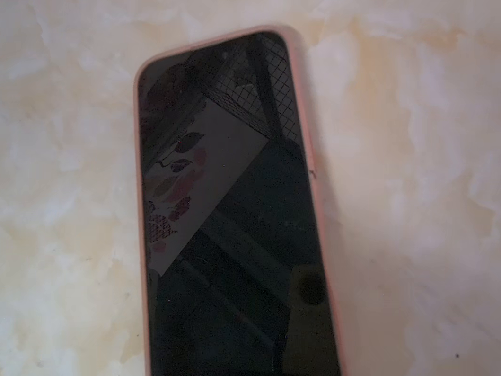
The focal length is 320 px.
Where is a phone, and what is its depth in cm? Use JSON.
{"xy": [239, 314], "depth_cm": 12.0}
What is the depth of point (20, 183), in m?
0.16
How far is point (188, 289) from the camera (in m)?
0.13
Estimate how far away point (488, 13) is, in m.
0.13
